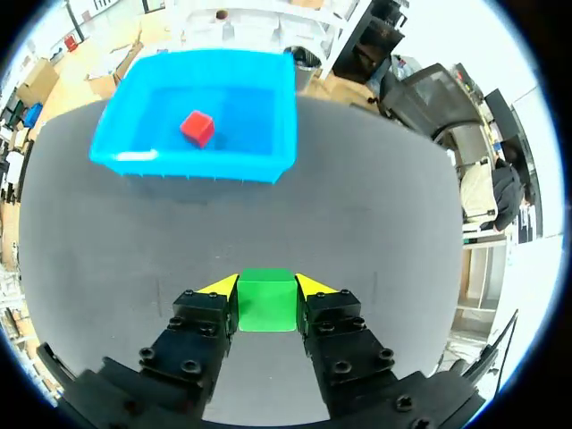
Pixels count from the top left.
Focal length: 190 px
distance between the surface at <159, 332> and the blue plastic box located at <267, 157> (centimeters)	25
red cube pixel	<197, 128>
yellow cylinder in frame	No.
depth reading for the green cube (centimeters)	10
